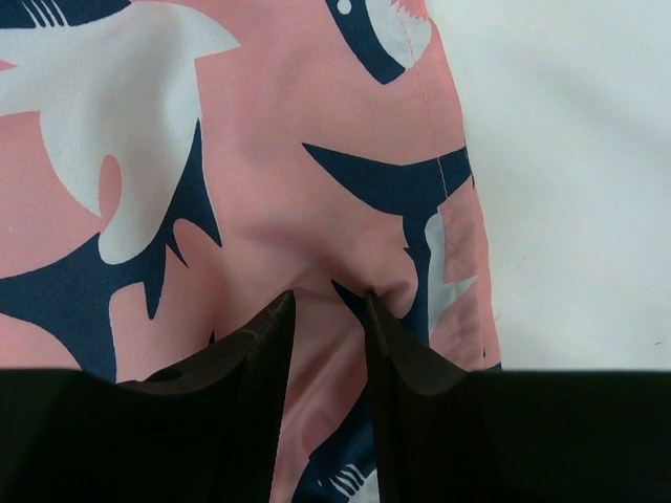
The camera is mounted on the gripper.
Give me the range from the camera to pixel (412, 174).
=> About 15 centimeters.
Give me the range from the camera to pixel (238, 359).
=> About 9 centimeters.
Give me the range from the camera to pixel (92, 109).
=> About 13 centimeters.
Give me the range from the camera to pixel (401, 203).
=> About 15 centimeters.
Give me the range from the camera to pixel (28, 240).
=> About 13 centimeters.
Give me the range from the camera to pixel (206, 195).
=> About 14 centimeters.
